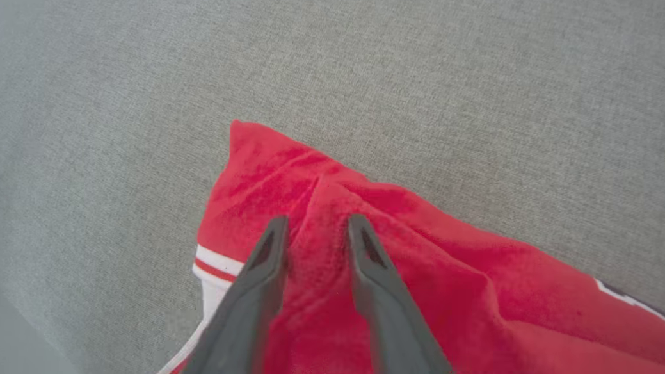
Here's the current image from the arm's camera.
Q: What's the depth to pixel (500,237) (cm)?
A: 13.2 centimeters.
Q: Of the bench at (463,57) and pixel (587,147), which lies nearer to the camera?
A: Pixel (587,147).
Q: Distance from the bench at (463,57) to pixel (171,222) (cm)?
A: 17.8 centimeters.
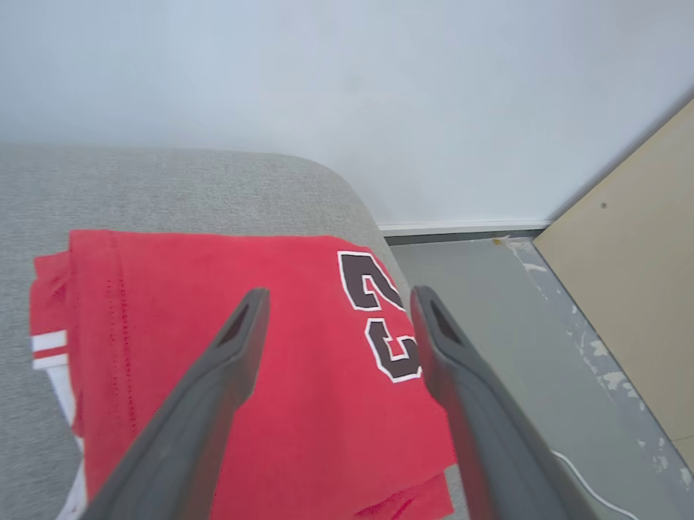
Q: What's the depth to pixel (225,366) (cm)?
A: 7.7 centimeters.
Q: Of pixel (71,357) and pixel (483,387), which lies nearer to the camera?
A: Pixel (483,387).
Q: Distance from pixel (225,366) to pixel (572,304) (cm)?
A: 104.3 centimeters.
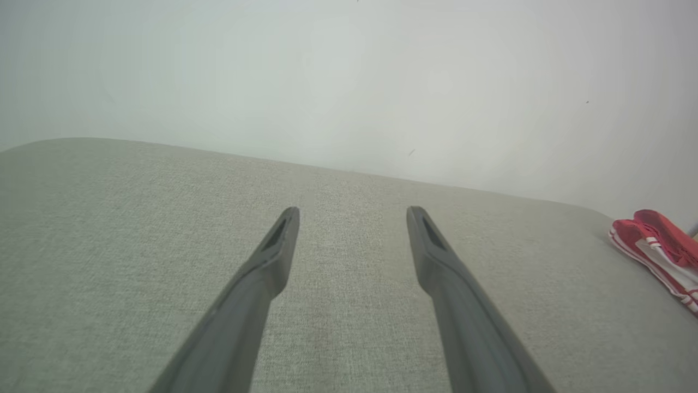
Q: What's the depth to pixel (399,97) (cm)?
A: 52.2 centimeters.
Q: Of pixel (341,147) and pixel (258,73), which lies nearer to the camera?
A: Pixel (258,73).
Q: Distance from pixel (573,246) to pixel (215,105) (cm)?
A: 61.6 centimeters.
